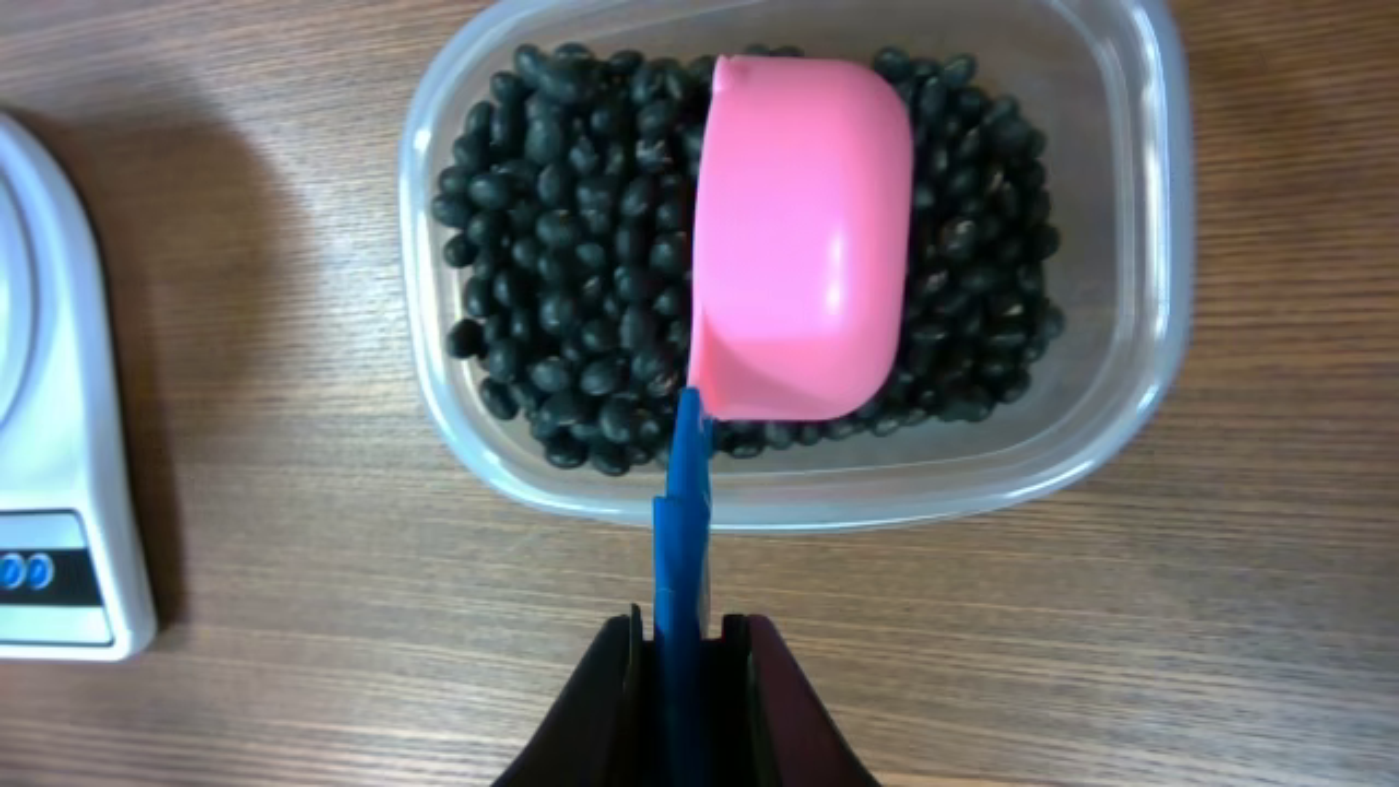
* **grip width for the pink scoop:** 3.9 centimeters
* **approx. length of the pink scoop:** 6.7 centimeters
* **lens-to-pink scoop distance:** 12.6 centimeters
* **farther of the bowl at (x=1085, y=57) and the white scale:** the white scale
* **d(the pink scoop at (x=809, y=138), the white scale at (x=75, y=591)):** 31.1 centimeters
